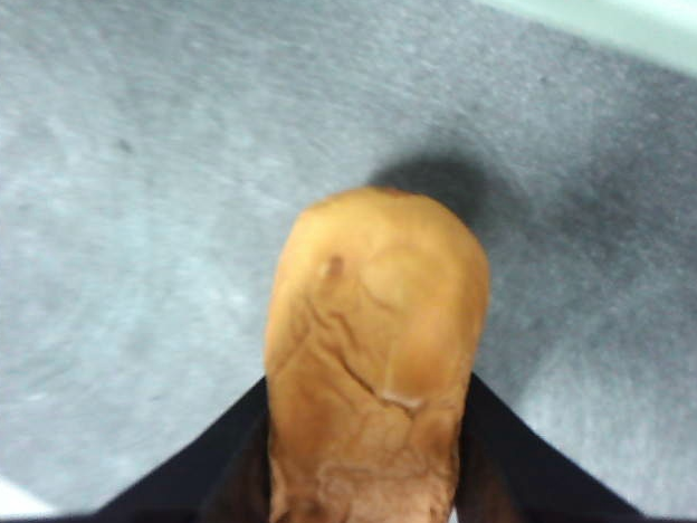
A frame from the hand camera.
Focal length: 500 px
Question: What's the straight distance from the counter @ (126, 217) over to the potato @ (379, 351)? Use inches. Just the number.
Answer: 4.3

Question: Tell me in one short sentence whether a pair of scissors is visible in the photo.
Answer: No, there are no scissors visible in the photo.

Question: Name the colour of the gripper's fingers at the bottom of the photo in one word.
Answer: Black

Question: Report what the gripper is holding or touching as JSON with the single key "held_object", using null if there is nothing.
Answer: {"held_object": "wrinkled orange-brown object that looks like a potato"}

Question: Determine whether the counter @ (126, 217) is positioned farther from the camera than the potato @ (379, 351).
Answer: Yes.

